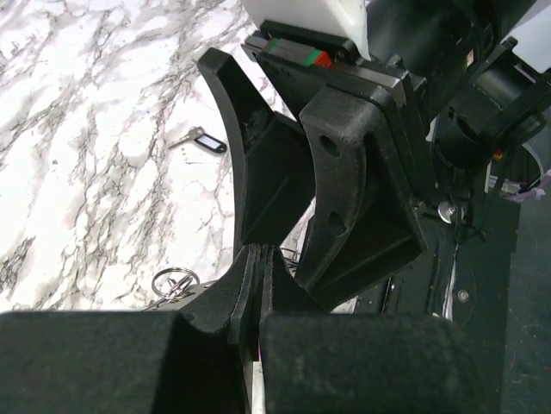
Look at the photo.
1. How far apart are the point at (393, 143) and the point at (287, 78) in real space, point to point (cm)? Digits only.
4.6
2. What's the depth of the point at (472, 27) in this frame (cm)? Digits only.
13.0
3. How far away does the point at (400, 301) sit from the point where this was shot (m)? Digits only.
0.363
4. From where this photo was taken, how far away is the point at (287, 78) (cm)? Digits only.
12.2
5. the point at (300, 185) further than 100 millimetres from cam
Yes.
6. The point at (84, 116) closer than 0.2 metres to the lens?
No.
